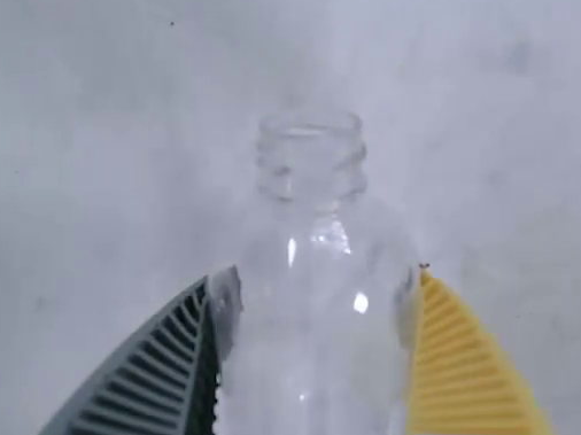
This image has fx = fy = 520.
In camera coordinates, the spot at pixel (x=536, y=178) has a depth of 17 centimetres.
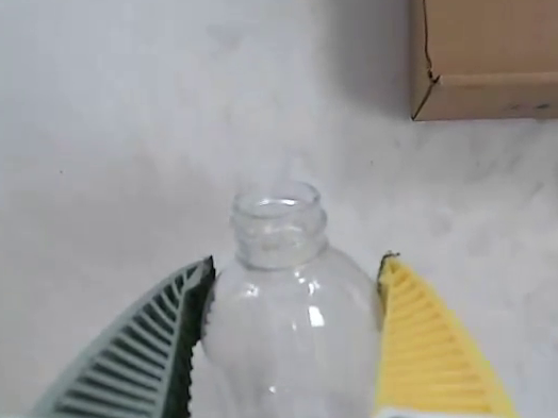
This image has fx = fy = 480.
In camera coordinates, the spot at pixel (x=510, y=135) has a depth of 21 centimetres.
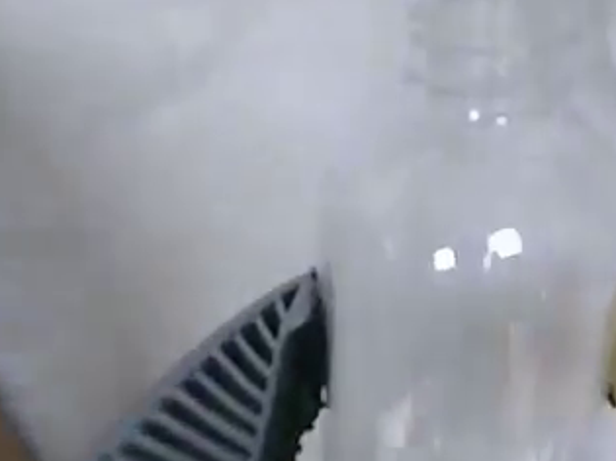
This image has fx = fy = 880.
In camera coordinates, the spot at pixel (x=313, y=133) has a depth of 14 centimetres.
